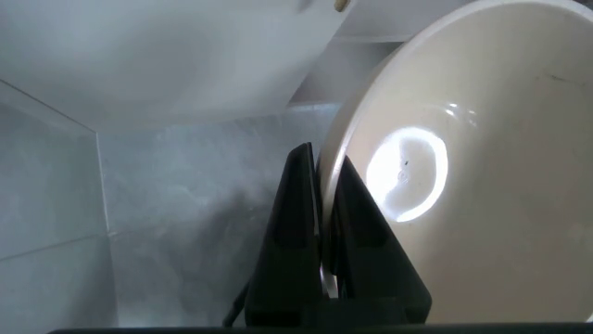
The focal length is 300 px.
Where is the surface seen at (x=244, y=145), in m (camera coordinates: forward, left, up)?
(0.819, 0.138, 0.072)

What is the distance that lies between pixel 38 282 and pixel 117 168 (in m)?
0.34

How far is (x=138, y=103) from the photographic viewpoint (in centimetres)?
50.3

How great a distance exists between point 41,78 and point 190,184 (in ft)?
1.45

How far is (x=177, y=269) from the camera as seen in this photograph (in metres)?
0.75

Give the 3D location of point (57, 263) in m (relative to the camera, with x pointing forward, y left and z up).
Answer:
(0.492, 0.387, -0.148)

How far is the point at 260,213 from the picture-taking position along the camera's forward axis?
2.677 feet

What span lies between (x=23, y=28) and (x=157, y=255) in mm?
586

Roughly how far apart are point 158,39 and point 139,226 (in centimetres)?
54.9

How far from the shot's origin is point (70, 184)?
1.857 feet

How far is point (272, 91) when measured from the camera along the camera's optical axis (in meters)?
0.57

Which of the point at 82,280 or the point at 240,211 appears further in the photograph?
the point at 240,211

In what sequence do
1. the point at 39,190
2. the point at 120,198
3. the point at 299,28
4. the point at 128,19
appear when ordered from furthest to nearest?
the point at 120,198
the point at 39,190
the point at 299,28
the point at 128,19

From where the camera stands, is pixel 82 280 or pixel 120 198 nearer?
pixel 82 280

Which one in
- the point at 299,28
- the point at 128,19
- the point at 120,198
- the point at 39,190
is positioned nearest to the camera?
the point at 128,19

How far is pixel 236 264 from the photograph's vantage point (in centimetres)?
78.9

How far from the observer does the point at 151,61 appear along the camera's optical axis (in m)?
0.37

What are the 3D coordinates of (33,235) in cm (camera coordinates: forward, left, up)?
(43.6, 37.8, -9.1)

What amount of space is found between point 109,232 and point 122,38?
1.842 feet

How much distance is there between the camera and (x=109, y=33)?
0.30m

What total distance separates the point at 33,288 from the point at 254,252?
463 mm

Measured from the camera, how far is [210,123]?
798mm
